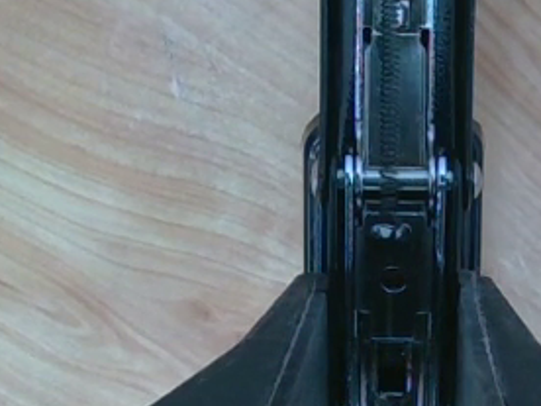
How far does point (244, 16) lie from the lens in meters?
0.169

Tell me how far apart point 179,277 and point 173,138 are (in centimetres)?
2.9

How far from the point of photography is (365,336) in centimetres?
13.0

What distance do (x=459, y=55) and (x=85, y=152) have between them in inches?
3.37

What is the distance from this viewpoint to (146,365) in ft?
0.610

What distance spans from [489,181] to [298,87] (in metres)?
0.043

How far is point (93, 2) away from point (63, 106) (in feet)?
0.071

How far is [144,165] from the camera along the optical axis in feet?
0.582

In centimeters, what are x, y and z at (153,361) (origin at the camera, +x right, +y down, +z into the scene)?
(-2.4, 3.4, 18.5)

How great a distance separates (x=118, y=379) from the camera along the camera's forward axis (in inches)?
7.38

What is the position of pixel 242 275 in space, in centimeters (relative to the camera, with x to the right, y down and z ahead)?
(-0.5, 1.5, 17.9)

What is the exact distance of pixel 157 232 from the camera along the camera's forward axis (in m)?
0.180

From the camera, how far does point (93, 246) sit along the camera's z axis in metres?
0.182

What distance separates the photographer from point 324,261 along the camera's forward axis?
0.131 meters

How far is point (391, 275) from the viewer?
128mm

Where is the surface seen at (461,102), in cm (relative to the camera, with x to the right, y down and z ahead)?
(2.9, -1.5, 12.5)

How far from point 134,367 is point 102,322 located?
0.012 meters
